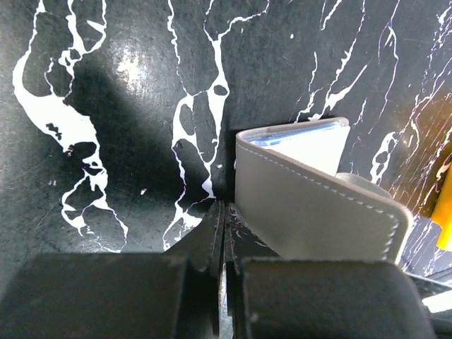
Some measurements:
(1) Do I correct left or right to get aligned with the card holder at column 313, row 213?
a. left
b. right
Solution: b
